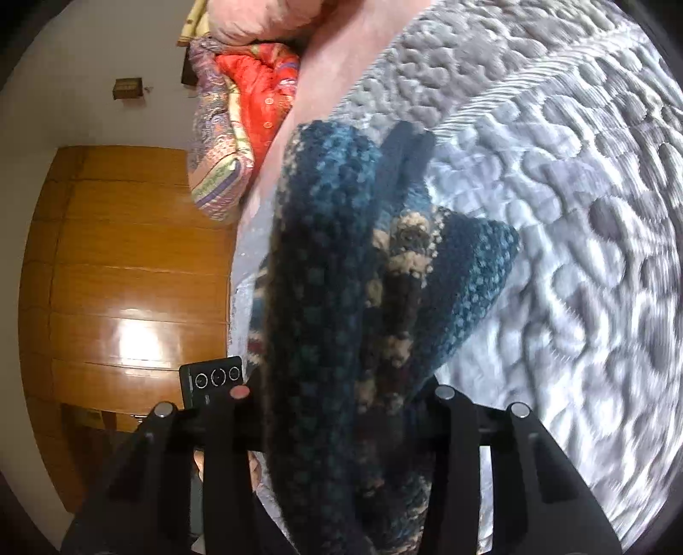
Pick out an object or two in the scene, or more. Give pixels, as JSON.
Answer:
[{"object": "quilt", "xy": [576, 191]}]

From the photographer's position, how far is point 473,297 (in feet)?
0.298

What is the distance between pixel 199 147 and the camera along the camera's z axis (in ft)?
1.878

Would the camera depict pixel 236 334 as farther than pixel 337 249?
Yes

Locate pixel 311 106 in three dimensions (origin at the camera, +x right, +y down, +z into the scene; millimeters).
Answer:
(-65, -333, 404)

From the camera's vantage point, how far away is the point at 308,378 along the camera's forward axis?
2.64 inches

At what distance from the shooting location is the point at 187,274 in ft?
6.057

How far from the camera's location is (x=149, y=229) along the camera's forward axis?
1.722 meters

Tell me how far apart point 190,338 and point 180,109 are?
1.868 meters

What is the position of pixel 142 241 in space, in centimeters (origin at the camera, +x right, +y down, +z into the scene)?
(-170.0, -35.9, 167.5)

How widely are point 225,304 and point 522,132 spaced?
2.174m

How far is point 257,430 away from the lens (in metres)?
0.072

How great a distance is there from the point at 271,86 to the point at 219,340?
74.41 inches

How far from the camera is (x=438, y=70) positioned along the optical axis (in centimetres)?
15.5

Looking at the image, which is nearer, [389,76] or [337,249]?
[337,249]

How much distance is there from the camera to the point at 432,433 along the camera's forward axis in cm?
7.2

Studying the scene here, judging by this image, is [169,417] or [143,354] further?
[143,354]

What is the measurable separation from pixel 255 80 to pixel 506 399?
78.8cm
